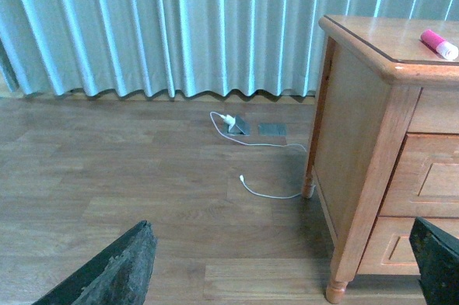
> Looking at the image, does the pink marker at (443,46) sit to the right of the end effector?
yes
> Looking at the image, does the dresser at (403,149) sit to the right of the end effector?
yes
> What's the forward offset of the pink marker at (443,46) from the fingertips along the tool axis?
Around 33.4 centimetres to go.
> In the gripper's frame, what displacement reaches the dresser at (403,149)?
The gripper should go 21.1 centimetres right, 12.3 centimetres down and 31.8 centimetres forward.
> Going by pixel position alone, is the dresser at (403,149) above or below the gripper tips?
The dresser at (403,149) appears above the gripper tips in the shot.
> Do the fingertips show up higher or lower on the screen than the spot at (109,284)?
The fingertips are higher in the image.
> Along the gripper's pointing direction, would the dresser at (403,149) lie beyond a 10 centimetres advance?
yes
